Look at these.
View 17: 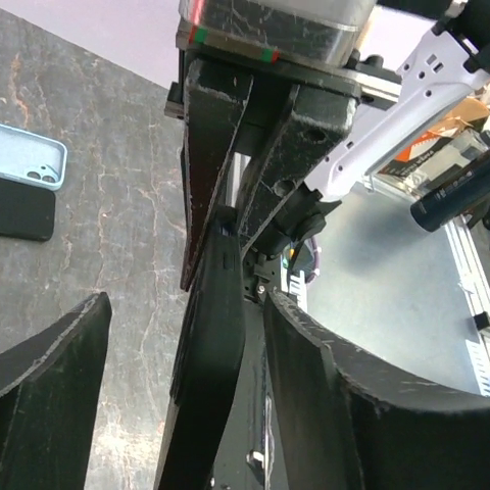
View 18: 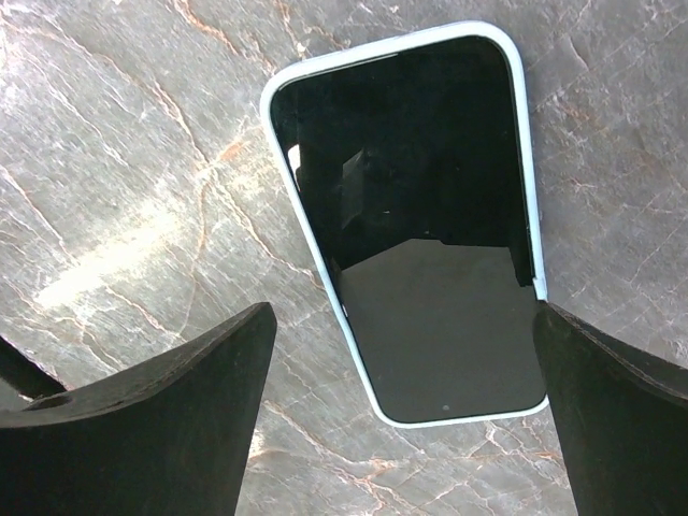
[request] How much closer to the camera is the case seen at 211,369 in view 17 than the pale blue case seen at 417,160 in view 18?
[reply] 4.4 centimetres
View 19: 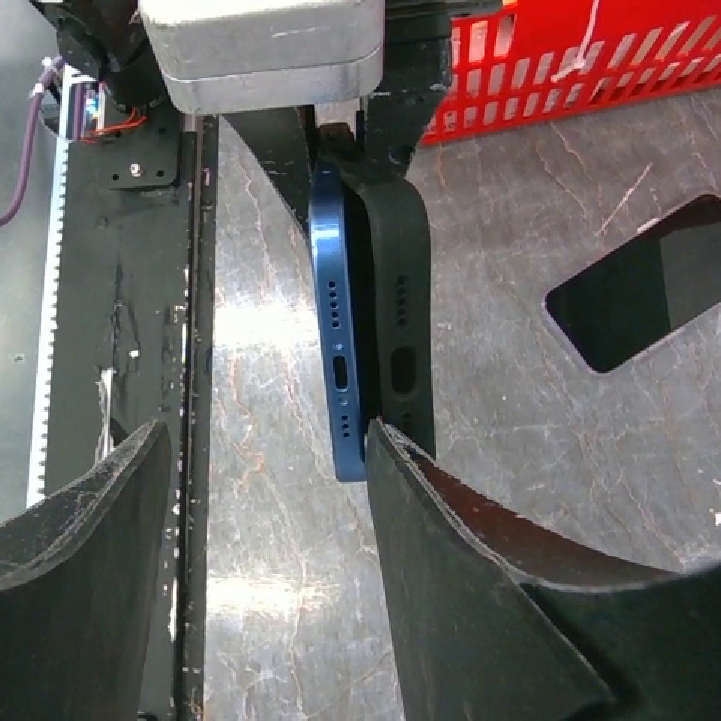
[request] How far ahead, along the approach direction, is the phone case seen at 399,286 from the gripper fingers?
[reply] 1.6 centimetres
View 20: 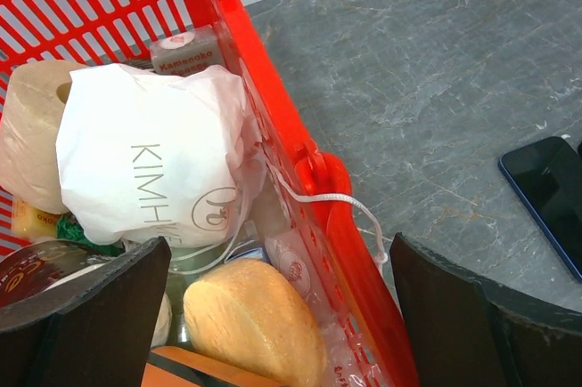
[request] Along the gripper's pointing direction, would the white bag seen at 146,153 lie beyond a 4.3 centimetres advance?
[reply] Yes
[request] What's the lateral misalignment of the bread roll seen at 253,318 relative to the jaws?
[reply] Left: 1.6 centimetres
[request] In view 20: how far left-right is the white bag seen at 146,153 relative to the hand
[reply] Left: 8.0 centimetres
